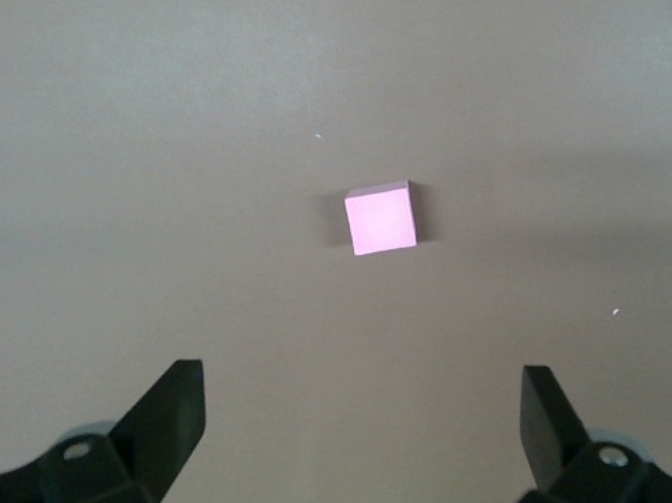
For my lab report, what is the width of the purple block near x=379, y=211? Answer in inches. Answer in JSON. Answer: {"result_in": 2.6}
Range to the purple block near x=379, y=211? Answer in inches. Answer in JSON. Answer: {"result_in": 21.4}
